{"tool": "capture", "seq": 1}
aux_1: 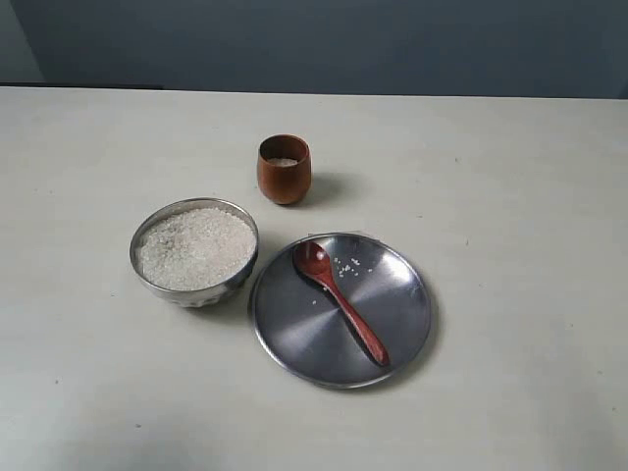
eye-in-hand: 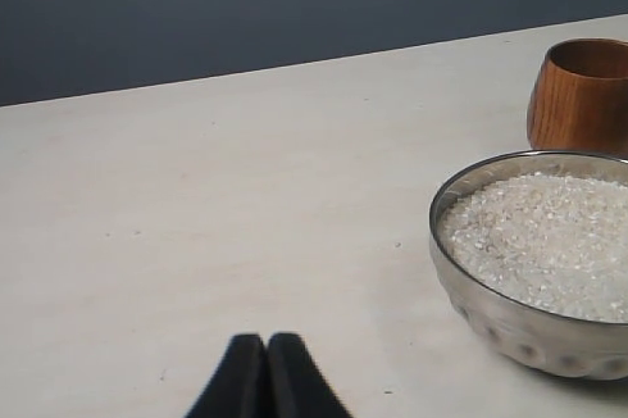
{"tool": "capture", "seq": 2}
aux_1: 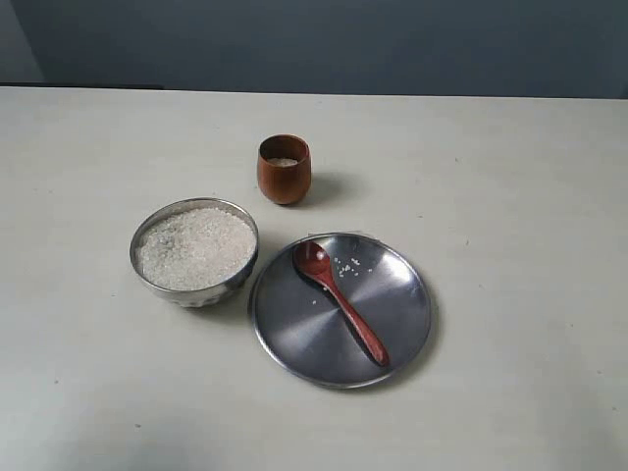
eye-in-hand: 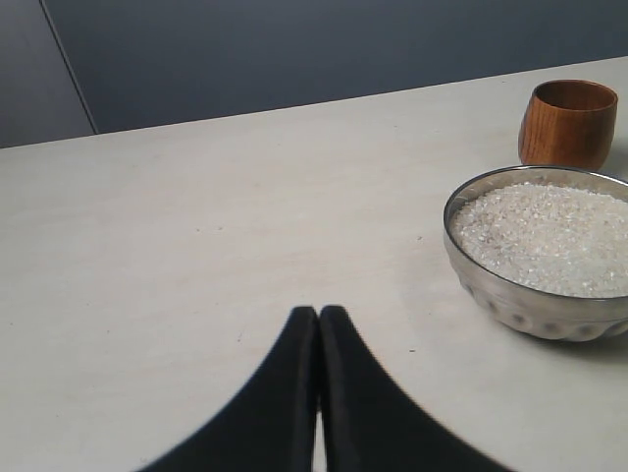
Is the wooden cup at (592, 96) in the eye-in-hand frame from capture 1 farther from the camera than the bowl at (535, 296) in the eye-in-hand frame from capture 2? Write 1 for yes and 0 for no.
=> 1
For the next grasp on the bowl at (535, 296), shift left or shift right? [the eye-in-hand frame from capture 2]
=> right
